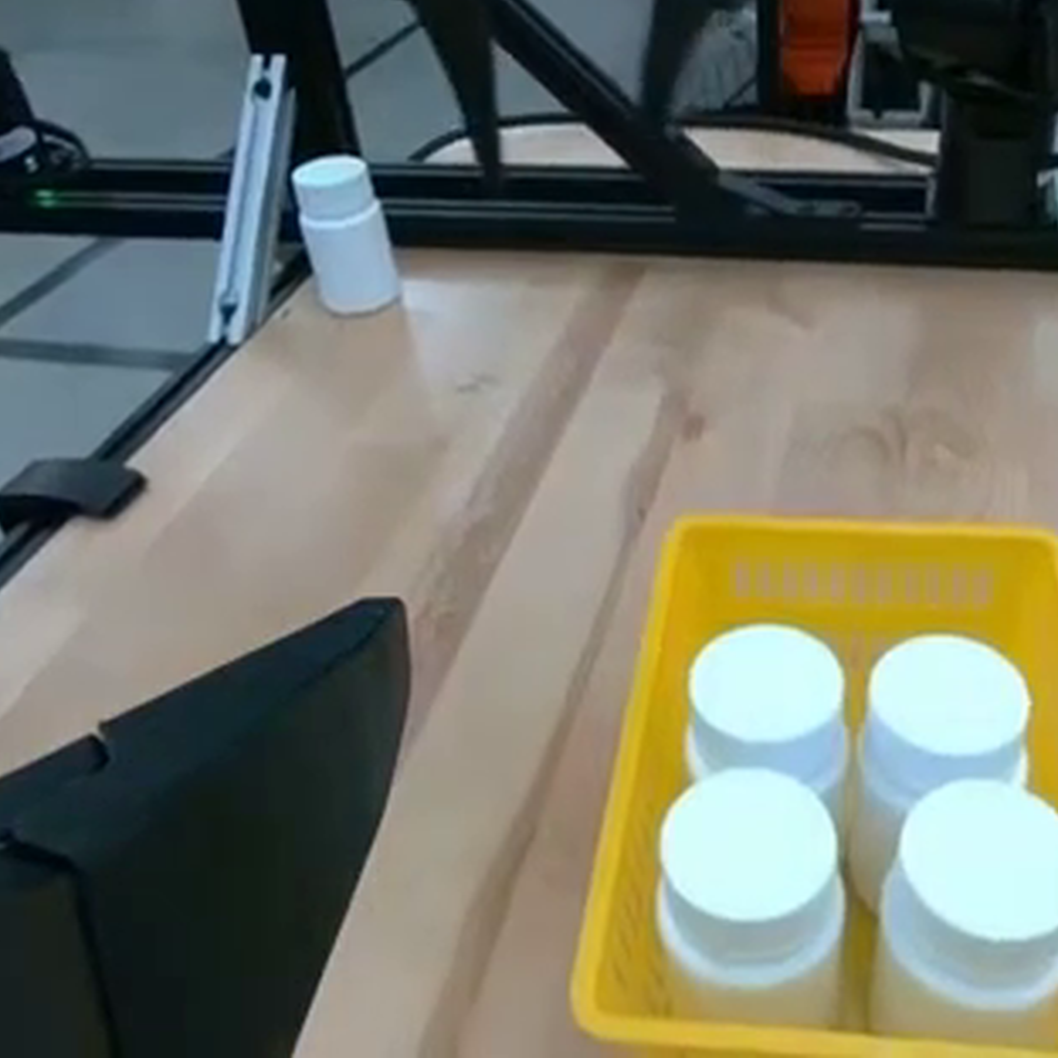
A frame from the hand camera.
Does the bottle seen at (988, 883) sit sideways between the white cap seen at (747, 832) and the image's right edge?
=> yes
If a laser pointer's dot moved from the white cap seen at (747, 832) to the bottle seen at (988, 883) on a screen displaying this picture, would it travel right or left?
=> right
